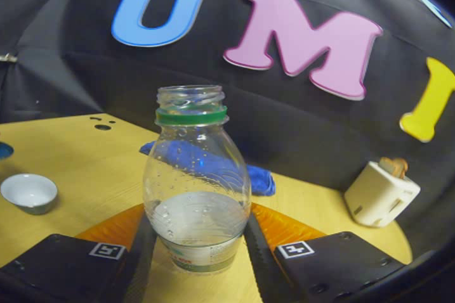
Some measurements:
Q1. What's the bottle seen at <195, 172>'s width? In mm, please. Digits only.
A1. 55

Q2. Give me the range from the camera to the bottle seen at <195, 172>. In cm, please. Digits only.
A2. 9.0

